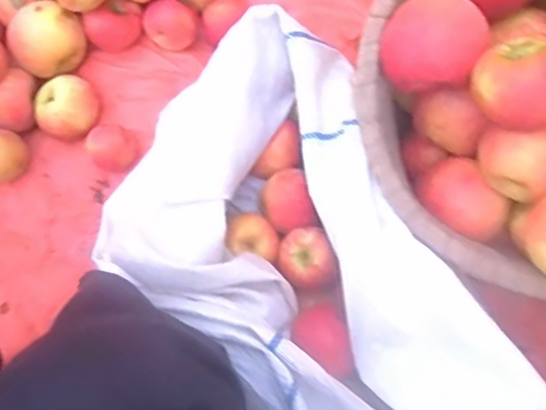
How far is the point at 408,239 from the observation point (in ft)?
1.771

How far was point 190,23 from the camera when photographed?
685mm

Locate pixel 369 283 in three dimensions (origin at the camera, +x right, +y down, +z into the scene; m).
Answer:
(0.081, 0.067, 0.537)

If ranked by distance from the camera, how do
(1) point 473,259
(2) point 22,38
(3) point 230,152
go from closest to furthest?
1. (1) point 473,259
2. (3) point 230,152
3. (2) point 22,38

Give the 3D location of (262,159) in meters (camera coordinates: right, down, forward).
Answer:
(-0.013, -0.050, 0.661)

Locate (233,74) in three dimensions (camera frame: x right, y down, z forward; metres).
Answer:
(-0.041, -0.132, 0.602)

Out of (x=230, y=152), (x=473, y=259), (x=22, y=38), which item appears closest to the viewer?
(x=473, y=259)

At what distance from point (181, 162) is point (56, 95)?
0.691 feet

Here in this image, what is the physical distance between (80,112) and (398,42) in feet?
1.224

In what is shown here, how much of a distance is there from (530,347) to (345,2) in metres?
0.427

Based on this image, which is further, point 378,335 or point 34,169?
point 34,169

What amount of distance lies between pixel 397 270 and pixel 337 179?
0.103 metres

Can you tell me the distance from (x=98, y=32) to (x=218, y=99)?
8.12 inches

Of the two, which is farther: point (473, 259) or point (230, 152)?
point (230, 152)

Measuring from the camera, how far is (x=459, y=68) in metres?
0.505

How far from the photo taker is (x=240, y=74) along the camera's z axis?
1.969ft

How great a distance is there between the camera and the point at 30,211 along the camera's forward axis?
70.1cm

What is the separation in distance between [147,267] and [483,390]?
28.5 cm

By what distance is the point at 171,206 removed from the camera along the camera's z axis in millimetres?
557

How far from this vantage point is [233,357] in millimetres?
532

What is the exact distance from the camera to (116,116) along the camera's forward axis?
714mm

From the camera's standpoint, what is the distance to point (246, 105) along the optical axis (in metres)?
0.597

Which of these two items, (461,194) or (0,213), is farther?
(0,213)
